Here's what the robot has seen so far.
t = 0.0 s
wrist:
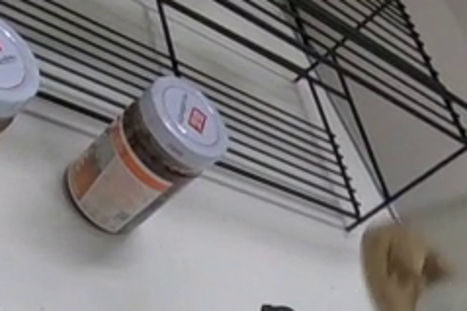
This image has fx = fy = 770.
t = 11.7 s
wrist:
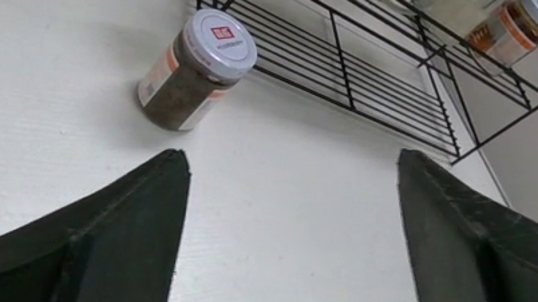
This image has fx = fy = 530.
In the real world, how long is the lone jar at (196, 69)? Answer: 10.8 centimetres
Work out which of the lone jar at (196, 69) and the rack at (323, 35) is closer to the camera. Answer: the lone jar
